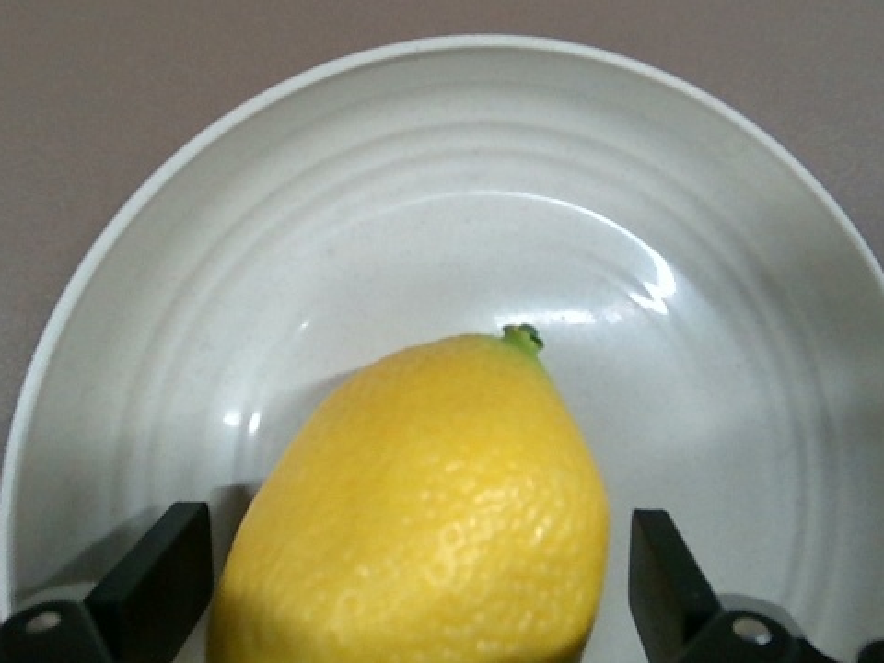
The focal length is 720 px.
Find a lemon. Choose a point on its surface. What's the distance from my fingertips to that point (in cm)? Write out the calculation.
Where the fingertips would meet: pixel (421, 543), depth ~ 16.4 cm
Lemon: pixel (424, 533), depth ~ 10.4 cm
Forward = object depth - fingertip depth = 10.4 - 16.4 = -6.0 cm
Right of the fingertips ~ 0.4 cm
Down from the fingertips ~ -2.4 cm
Straight-line distance = sqrt(forward**2 + right**2 + down**2) = sqrt((-6.0)**2 + 0.4**2 + (-2.4)**2) = 6.5 cm
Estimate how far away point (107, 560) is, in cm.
14.2
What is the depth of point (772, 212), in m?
0.168
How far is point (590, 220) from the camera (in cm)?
17.4
